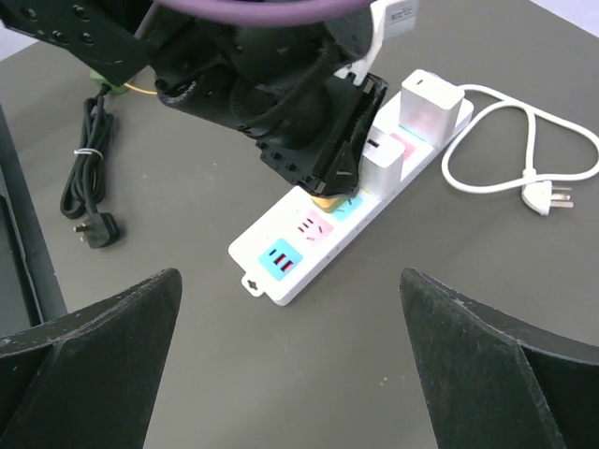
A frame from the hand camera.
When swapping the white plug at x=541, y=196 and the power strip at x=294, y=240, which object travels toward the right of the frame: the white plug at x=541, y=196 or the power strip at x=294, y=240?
The power strip.
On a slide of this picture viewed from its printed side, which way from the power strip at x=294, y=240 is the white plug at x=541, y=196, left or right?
Right.
